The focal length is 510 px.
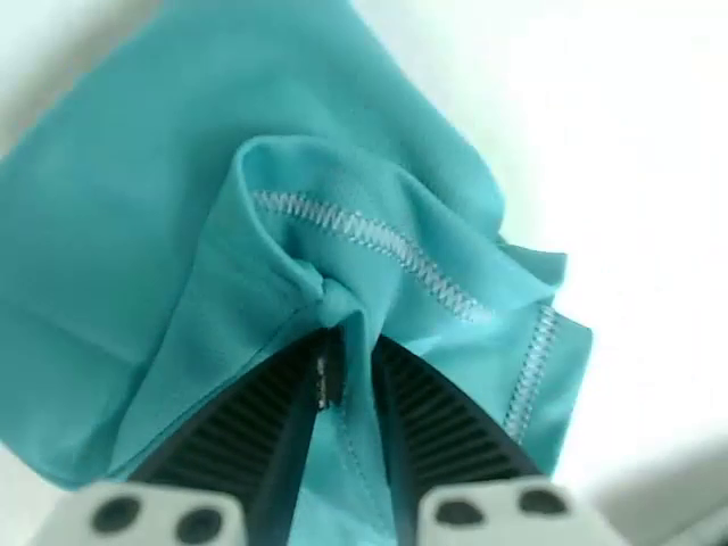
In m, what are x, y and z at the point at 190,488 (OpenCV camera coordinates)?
(-0.029, 0.033, 0.079)

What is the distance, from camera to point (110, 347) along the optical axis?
0.517 feet

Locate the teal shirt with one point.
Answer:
[171,216]

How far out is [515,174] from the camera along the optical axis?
172mm

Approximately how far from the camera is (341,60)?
148 mm

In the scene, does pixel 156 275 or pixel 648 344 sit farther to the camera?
pixel 648 344

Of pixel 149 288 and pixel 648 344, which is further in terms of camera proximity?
pixel 648 344

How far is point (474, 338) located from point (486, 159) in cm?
5.9

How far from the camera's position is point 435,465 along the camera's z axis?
88 mm

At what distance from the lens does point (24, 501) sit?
197mm

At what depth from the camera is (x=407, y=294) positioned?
0.496 feet

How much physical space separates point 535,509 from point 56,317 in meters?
0.147

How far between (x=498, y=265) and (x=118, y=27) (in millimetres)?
133

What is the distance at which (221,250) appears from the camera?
0.150m

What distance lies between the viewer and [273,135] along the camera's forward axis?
0.489 ft

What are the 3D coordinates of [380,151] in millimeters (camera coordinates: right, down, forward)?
(1, -36, 152)

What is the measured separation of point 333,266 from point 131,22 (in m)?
0.094

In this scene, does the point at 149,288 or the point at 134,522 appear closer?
the point at 134,522
